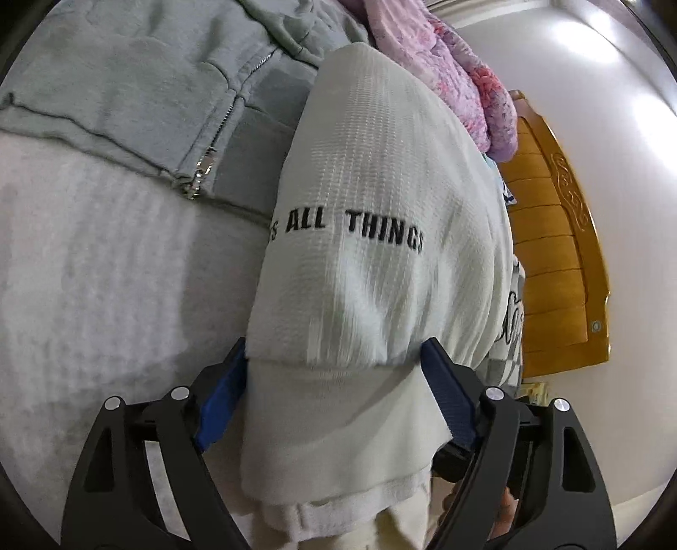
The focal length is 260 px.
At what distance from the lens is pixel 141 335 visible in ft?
0.27

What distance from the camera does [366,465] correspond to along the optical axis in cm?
9.8

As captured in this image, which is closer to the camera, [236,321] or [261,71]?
[236,321]

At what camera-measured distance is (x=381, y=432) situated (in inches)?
4.13

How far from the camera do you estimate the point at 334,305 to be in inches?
3.42

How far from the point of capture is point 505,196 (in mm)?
1094

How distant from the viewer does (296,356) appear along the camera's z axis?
0.282 feet

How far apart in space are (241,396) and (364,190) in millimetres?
103

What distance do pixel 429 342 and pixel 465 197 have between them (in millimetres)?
88

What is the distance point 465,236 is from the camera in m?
0.13

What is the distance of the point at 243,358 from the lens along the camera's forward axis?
0.10 m

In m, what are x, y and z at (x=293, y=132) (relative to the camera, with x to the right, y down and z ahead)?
(-0.031, -0.101, 0.166)

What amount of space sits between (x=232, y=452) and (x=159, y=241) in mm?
107

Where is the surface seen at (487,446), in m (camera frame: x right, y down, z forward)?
(0.039, 0.045, 0.048)

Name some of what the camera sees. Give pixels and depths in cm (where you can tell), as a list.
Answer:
- grey-green zip jacket [141,96]
- fuzzy white bed cover [105,276]
- wooden headboard [558,236]: 92.5 cm
- pink floral quilt [444,54]

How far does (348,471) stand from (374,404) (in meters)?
0.04

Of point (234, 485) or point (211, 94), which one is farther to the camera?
point (211, 94)
